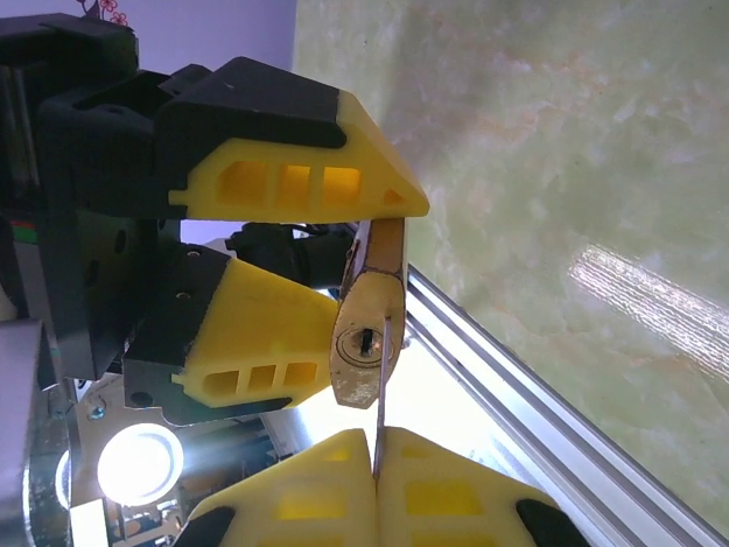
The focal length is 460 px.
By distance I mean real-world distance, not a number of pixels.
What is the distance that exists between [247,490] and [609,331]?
0.878 ft

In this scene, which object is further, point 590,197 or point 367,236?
point 590,197

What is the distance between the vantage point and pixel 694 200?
8.94 inches

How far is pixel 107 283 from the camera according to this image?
0.11 metres

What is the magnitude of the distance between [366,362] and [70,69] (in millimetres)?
94

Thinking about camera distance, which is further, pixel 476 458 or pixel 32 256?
pixel 476 458

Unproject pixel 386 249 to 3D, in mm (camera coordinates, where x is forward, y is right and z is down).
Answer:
(109, 5, -6)

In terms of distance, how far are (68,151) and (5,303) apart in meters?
0.04

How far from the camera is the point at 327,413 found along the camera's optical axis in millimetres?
682

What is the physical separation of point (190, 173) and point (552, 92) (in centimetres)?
26.6

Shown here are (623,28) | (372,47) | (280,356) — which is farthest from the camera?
(372,47)

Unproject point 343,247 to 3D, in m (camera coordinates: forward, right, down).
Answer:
(0.507, -0.023, -0.029)

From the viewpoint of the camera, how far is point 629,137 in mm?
250

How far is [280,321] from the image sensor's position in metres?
0.14

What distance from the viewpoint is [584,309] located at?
11.39 inches

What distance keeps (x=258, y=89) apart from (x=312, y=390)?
0.295 ft

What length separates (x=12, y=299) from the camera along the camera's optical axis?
106 mm

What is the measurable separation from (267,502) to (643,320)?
0.851ft

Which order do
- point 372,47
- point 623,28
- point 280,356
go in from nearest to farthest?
point 280,356 < point 623,28 < point 372,47

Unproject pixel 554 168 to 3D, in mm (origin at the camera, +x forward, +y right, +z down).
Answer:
(294, 124, -68)

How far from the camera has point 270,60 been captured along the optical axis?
2.275 feet

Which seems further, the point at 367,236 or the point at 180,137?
the point at 367,236

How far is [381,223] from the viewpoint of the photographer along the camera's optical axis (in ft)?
0.38
